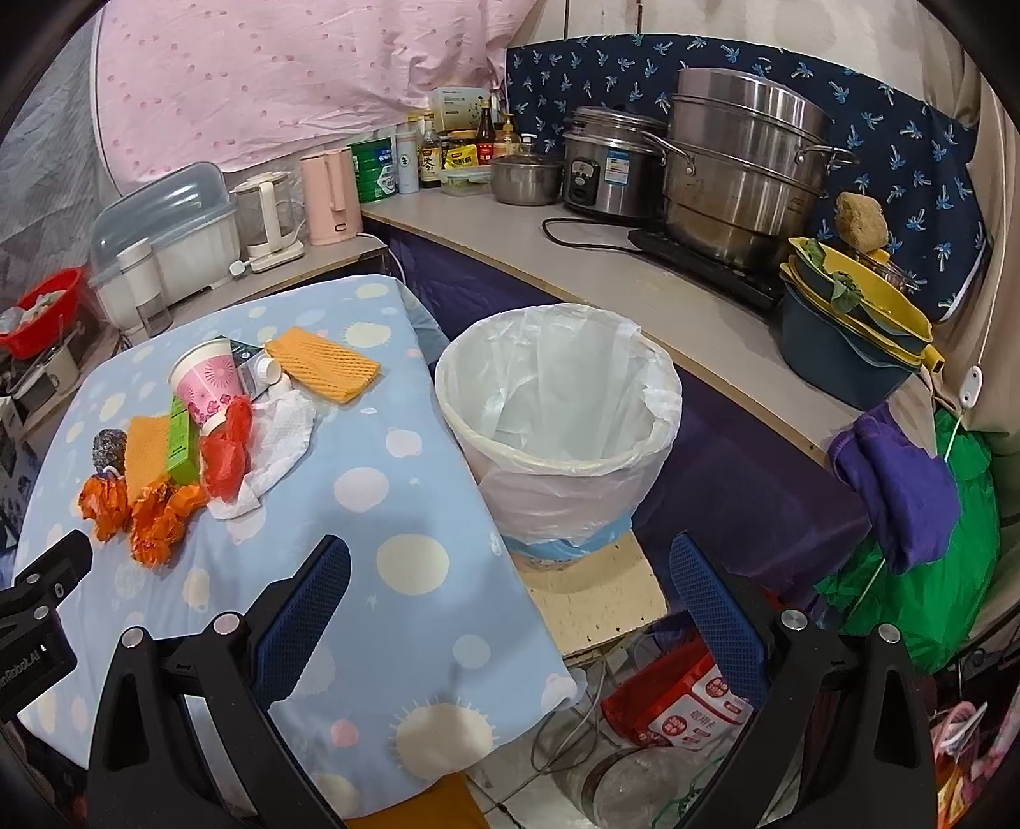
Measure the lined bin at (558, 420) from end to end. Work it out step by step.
Real size: about 28.6 cm
Edge pixels: (519, 308), (626, 532)
Apparent size = sqrt((626 - 519)^2 + (532 - 308)^2) = 248 px
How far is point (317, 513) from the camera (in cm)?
29.3
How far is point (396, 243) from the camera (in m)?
0.935
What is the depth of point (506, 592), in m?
0.267
